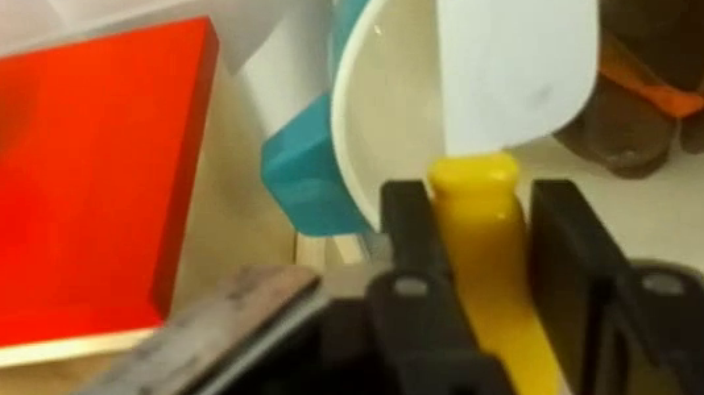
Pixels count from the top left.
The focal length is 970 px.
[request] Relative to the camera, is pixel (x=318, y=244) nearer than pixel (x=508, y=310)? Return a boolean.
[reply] False
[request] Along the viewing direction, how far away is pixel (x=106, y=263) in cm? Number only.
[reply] 18.7
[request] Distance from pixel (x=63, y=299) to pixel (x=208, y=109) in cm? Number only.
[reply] 6.5
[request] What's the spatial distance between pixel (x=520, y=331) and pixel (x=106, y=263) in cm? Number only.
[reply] 7.9
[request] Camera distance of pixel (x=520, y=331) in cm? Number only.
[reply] 16.9
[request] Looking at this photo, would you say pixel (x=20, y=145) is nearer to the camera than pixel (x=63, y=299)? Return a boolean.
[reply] False
